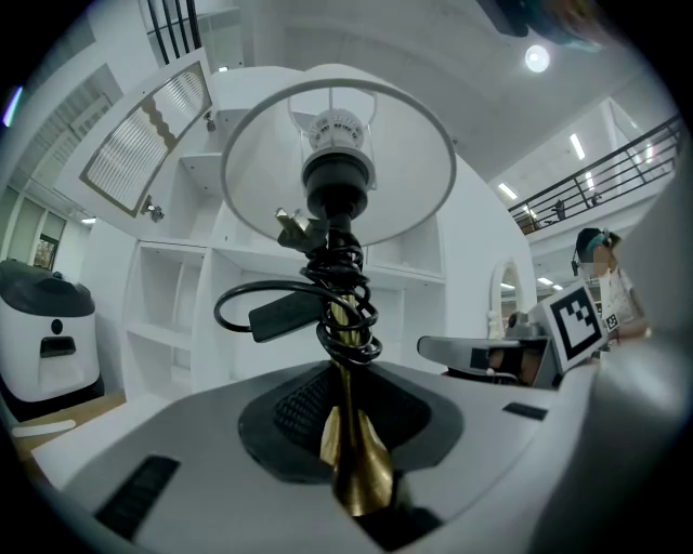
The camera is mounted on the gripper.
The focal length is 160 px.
How far off is the spot at (314, 328) from whoever took this picture? No need to be exact. Answer in a sentence.
Answer:
I'd say 62 centimetres.
The spot at (437, 229) closer than the spot at (403, 238)? Answer yes or no.
Answer:
yes
what depth is the spot at (476, 229) at
No need to be exact. Tell me briefly.
Answer:
Looks like 99 centimetres.
depth from camera for the spot at (432, 254)
No need to be exact. Tell me briefly.
Answer:
Approximately 57 centimetres.
I'm trying to figure out if the spot at (216, 351) or the spot at (288, 273) is closer to the camera. Which? Answer in a sentence.
Answer:
Pretty sure it's the spot at (216, 351).
Please give distance of the spot at (476, 229) from the spot at (288, 273). No need to be exact. Tell me briefly.
Answer:
Looks like 129 centimetres.
Kindly provide the distance between the spot at (437, 229) and the spot at (314, 328). No need to be exact. Answer in a sentence.
Answer:
The distance is about 60 centimetres.
